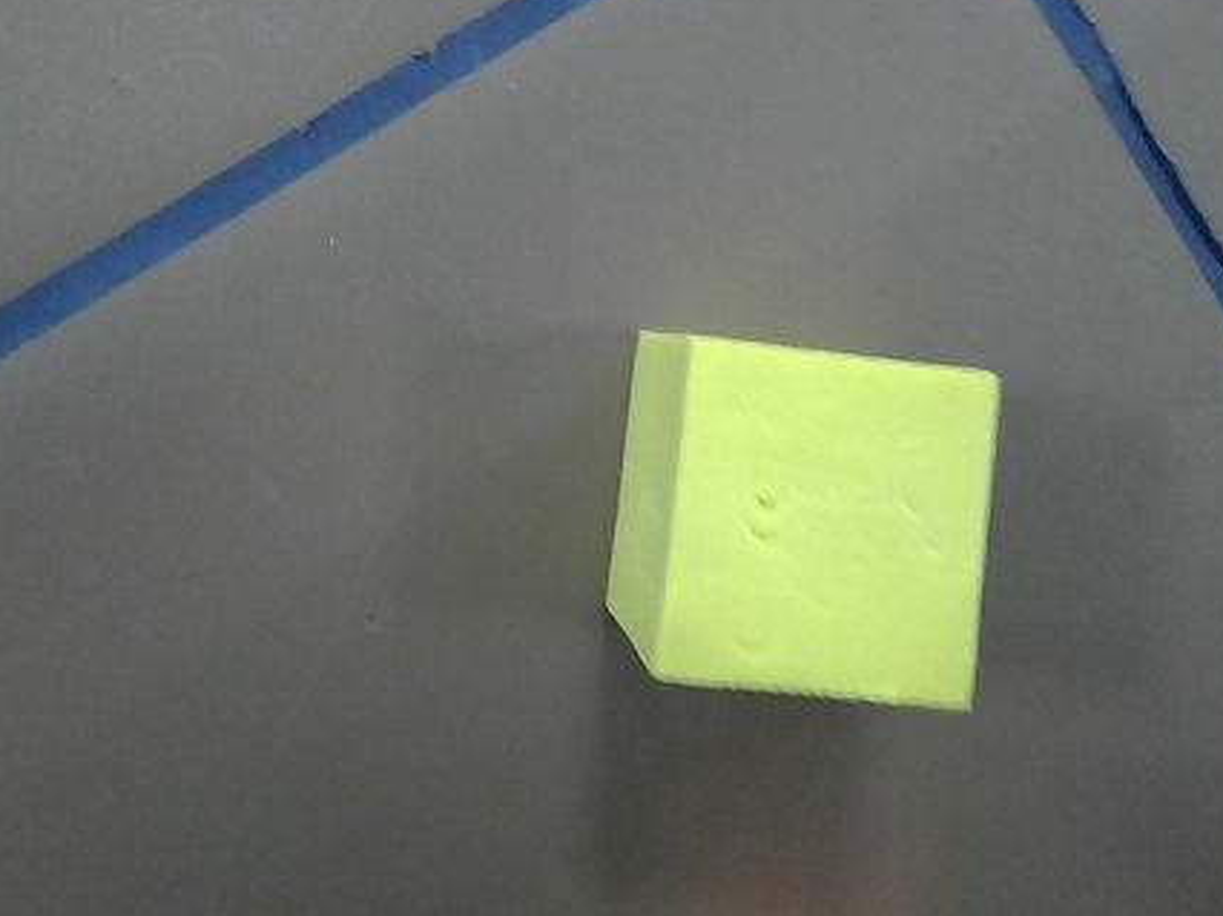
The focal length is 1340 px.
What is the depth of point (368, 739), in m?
0.29
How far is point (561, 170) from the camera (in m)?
0.30
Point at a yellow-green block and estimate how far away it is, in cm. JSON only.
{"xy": [802, 521], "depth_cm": 23.6}
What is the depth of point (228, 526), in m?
0.29
